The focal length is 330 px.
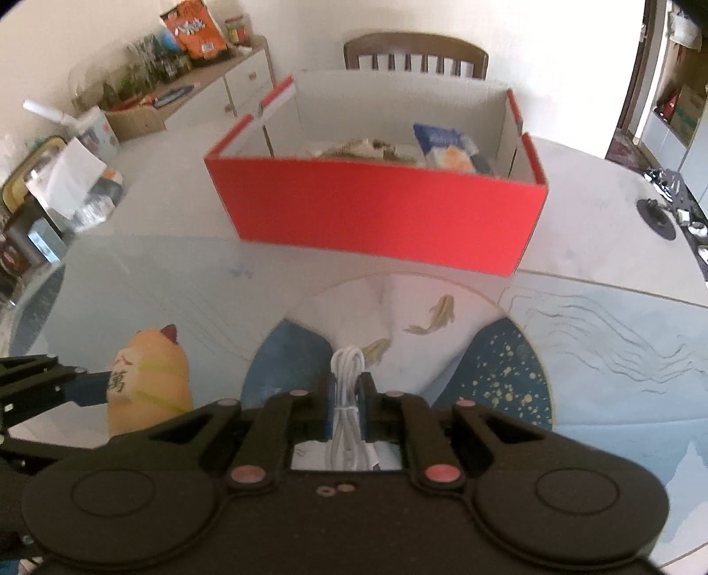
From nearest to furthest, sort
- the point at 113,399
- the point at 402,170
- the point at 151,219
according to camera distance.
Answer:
1. the point at 113,399
2. the point at 402,170
3. the point at 151,219

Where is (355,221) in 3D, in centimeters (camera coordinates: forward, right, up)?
(26.2, 0.6, 6.2)

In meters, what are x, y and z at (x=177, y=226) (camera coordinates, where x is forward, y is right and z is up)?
(0.353, -0.207, 0.087)

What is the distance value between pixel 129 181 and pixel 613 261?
70.4 cm

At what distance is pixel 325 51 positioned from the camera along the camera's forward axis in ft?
2.663

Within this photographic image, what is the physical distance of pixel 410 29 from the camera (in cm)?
70.2

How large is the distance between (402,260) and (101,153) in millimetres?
666

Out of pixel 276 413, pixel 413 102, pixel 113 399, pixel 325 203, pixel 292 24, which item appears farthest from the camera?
pixel 292 24

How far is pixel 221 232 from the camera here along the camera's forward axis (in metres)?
0.337

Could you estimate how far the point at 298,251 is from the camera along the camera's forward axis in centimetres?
30.9

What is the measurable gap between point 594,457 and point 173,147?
0.648 meters

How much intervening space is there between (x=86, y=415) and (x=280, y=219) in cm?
27.4

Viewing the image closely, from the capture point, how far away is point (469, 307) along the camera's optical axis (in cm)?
25.8

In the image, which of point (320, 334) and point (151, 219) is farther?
point (151, 219)

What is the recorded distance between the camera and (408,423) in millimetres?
78

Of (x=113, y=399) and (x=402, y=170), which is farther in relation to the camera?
(x=402, y=170)

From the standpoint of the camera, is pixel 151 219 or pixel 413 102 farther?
pixel 151 219

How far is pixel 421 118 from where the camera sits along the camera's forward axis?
0.352 meters

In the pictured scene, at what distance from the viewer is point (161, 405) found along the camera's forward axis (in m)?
0.127

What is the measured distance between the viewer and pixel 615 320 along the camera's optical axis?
23.3 cm

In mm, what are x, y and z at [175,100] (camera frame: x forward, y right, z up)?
(576, -400, 456)

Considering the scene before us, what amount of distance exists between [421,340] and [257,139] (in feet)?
0.832

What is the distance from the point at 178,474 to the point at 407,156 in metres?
0.341
